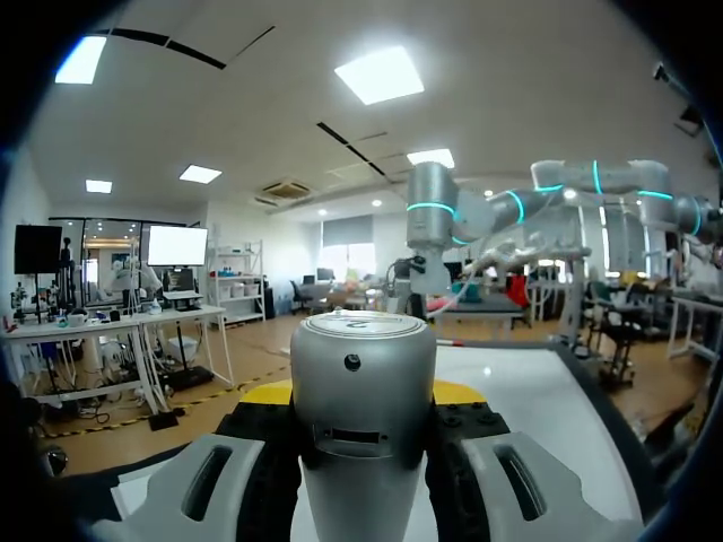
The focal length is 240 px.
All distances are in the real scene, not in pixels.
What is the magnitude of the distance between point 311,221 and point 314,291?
1903 mm

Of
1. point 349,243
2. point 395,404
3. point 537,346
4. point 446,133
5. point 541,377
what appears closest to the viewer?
point 395,404

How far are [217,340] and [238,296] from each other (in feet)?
4.288

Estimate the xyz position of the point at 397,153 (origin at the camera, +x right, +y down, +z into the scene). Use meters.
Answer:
(0.408, -1.730, 2.934)

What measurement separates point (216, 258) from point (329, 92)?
11.649 feet

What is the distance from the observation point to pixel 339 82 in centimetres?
153.7

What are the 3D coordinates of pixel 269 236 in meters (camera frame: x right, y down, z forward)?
(-2.333, -1.024, 5.326)

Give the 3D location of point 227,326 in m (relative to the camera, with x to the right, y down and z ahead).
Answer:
(-2.735, 0.932, 4.064)

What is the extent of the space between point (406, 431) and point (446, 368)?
1.861 feet

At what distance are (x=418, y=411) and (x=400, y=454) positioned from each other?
18 mm

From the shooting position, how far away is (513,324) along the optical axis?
12.294ft

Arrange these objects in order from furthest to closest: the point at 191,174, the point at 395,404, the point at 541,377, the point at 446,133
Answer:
the point at 191,174
the point at 446,133
the point at 541,377
the point at 395,404

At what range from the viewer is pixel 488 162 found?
9.578 ft

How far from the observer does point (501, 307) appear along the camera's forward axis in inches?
61.34

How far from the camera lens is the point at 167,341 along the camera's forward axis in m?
2.076

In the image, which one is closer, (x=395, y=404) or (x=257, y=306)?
(x=395, y=404)

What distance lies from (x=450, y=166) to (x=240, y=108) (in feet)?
9.711

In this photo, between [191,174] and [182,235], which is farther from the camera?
[191,174]

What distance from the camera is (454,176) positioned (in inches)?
140.73

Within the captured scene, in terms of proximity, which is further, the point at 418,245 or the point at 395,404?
the point at 418,245

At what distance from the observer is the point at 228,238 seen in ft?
14.602

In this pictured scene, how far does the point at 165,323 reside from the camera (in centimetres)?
122.4

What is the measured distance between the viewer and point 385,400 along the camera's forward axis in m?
0.067
